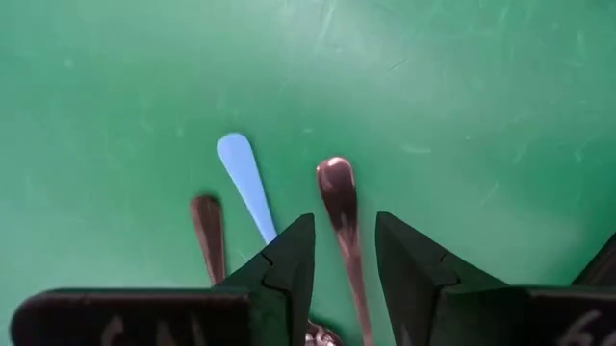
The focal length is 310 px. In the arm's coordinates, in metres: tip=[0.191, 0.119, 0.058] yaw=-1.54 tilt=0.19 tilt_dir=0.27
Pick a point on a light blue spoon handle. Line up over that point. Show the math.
Light blue spoon handle: pixel (234, 149)
Where the gripper would land: (334, 183)
Gap right in the image ≈ -0.057 m
Gap up in the image ≈ 0.020 m
Image right, in the arm's axes = (cos(yaw), sin(yaw)) = (cos(-1.54), sin(-1.54)) = (0.031, -1.000)
Image up, in the arm's axes = (-sin(yaw), cos(yaw)) = (1.000, 0.031)
Move = gap right × image right + gap up × image up = -0.057 × (0.031, -1.000) + 0.020 × (1.000, 0.031) = (0.018, 0.058) m
New position = tip + move = (0.191, 0.119) + (0.018, 0.058) = (0.209, 0.177) m
Distance to move = √(0.018² + 0.058²) = 0.061 m
Lined up before the move (within 0.02 m)? 0.061 ≥ 0.02, so no
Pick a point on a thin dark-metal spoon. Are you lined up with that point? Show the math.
Thin dark-metal spoon: pixel (334, 169)
Where the gripper would land: (334, 183)
Gap right in the image ≈ 0.000 m
Gap up in the image ≈ 0.009 m
Image right, in the arm's axes = (cos(yaw), sin(yaw)) = (cos(-1.54), sin(-1.54)) = (0.031, -1.000)
Image up, in the arm's axes = (-sin(yaw), cos(yaw)) = (1.000, 0.031)
Move = gap right × image right + gap up × image up = 0.000 × (0.031, -1.000) + 0.009 × (1.000, 0.031) = (0.009, 0.000) m
New position = tip + move = (0.191, 0.119) + (0.009, 0.000) = (0.200, 0.119) m
Distance to move = √(0.009² + 0.000²) = 0.009 m
Lined up (within 0.02 m)? 0.009 < 0.02, so yes
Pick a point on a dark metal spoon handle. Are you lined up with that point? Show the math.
Dark metal spoon handle: pixel (206, 217)
Where the gripper would land: (334, 183)
Gap right in the image ≈ -0.076 m
Gap up in the image ≈ -0.021 m
Image right, in the arm's axes = (cos(yaw), sin(yaw)) = (cos(-1.54), sin(-1.54)) = (0.031, -1.000)
Image up, in the arm's axes = (-sin(yaw), cos(yaw)) = (1.000, 0.031)
Move = gap right × image right + gap up × image up = -0.076 × (0.031, -1.000) + (-0.021) × (1.000, 0.031) = (-0.023, 0.075) m
New position = tip + move = (0.191, 0.119) + (-0.023, 0.075) = (0.168, 0.194) m
Distance to move = √((-0.023)² + 0.075²) = 0.078 m
Lined up (within 0.02 m)? 0.078 ≥ 0.02, so no
